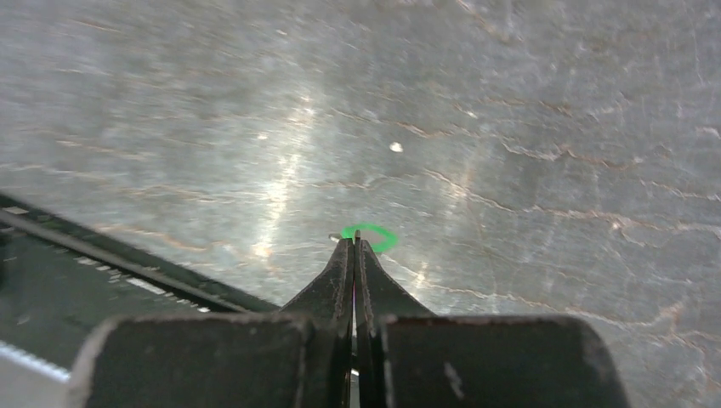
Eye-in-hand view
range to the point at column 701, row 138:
23.0 cm
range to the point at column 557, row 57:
23.2 cm
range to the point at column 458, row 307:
27.4 cm
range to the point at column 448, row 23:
23.8 cm
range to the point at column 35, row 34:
28.0 cm
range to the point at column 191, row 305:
30.6 cm
